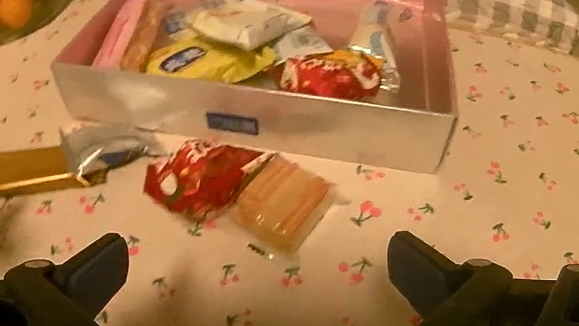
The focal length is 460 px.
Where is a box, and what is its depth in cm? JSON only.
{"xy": [404, 135], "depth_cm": 24.3}
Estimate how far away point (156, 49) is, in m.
0.33
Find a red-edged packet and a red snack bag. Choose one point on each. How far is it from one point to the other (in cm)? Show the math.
Red-edged packet: pixel (202, 180), depth ≈ 21.8 cm
Red snack bag: pixel (337, 75), depth ≈ 24.9 cm
Offset in the image plane ≈ 8.9 cm
Depth offset = 24.9 - 21.8 = 3.1 cm
Straight-line distance = sqrt(offset in the image plane^2 + depth offset^2) = sqrt(8.9^2 + 3.1^2) = 9.4 cm
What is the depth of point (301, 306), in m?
0.20
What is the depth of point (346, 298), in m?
0.20
